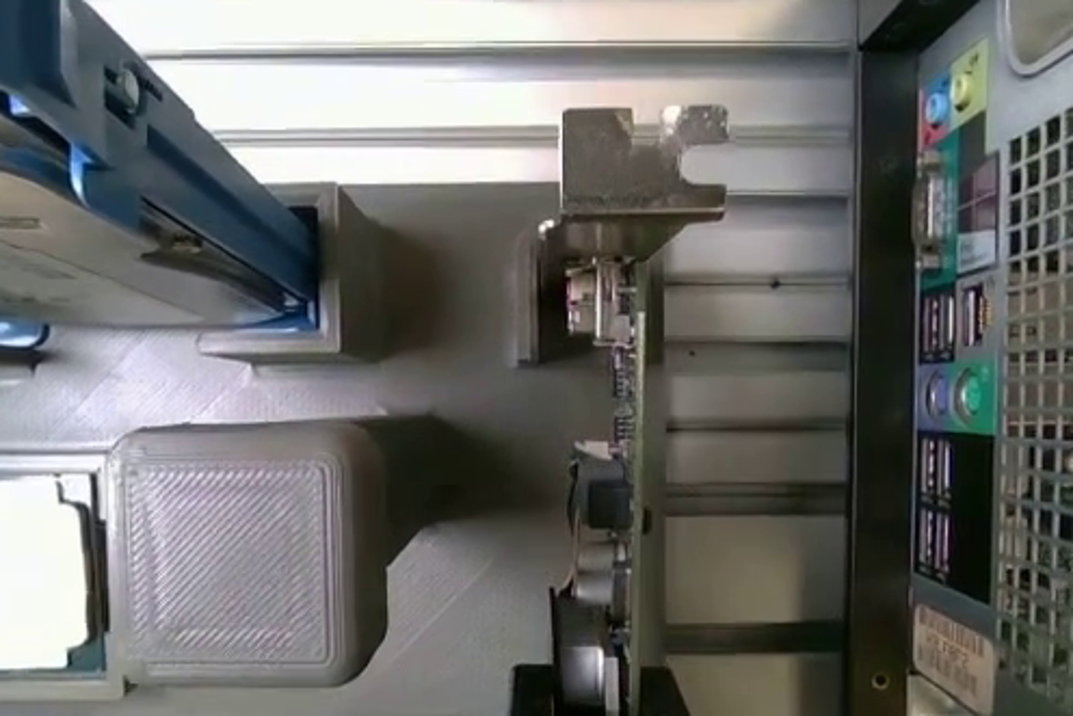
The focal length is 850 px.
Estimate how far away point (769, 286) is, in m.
0.24
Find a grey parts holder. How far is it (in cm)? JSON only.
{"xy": [256, 537], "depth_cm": 9.0}
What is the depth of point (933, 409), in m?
0.21
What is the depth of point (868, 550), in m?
0.22
